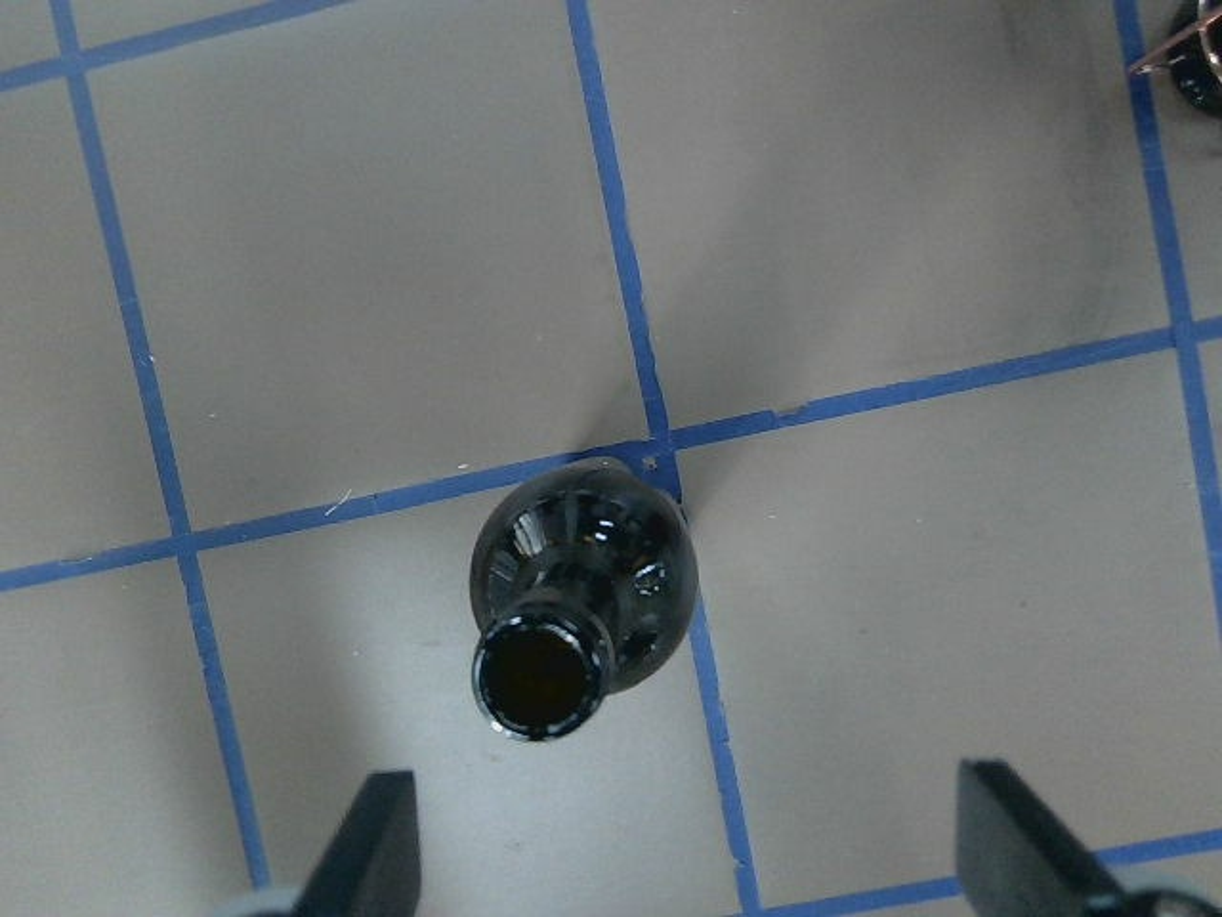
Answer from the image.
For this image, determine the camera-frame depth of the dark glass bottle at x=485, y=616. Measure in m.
The camera is 0.271 meters from the dark glass bottle at x=485, y=616.
